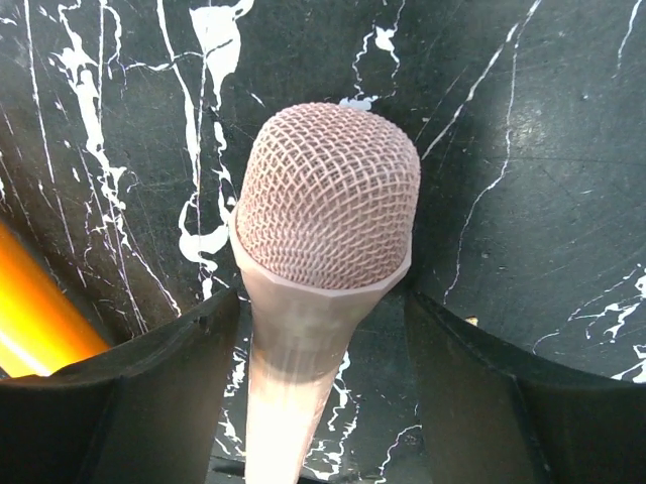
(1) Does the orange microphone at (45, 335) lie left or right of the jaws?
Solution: Going by the photo, left.
